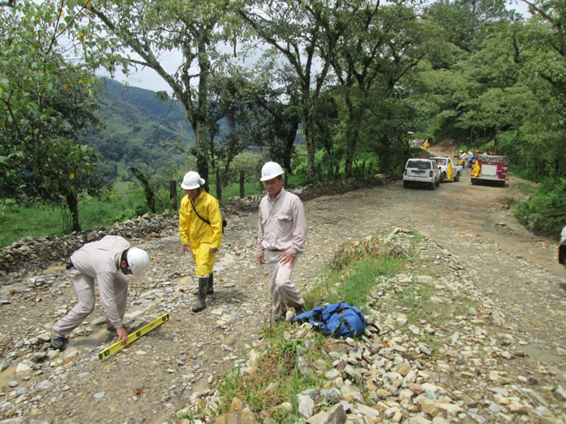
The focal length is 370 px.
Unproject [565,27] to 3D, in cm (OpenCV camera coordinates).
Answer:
(741, -483, 971)

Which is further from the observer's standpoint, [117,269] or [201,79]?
[201,79]

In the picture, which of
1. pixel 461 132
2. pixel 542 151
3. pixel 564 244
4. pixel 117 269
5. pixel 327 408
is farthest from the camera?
pixel 461 132

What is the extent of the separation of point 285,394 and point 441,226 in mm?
9678

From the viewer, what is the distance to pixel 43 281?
675 cm

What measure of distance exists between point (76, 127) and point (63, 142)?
33.8 feet

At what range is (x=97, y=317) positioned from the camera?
546 cm

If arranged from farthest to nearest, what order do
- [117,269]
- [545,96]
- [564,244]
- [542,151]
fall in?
[542,151]
[545,96]
[564,244]
[117,269]

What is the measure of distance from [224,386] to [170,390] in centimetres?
69

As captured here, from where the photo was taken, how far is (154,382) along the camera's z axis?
4051 millimetres

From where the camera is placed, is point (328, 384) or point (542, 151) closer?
point (328, 384)

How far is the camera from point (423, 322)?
4723mm

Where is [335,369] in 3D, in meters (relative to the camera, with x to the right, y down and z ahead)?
(0.50, 1.52, 3.57)

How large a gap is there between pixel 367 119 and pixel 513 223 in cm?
973

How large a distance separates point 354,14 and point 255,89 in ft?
20.2

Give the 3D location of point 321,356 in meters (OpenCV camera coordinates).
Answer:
(0.40, 1.50, 3.83)

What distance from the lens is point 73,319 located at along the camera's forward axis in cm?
460

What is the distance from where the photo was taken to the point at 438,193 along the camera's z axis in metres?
19.8

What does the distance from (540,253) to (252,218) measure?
8.21 metres

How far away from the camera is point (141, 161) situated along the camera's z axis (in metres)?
59.3

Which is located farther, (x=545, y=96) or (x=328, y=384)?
(x=545, y=96)

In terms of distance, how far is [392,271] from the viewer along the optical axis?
6.41m

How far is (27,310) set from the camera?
18.7 feet
